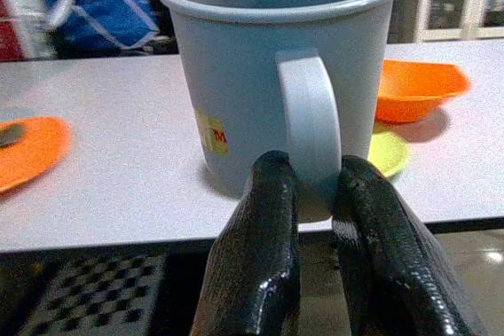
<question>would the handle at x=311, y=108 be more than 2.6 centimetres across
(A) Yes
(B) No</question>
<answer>B</answer>
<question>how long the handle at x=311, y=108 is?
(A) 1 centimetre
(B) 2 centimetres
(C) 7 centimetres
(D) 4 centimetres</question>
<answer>D</answer>
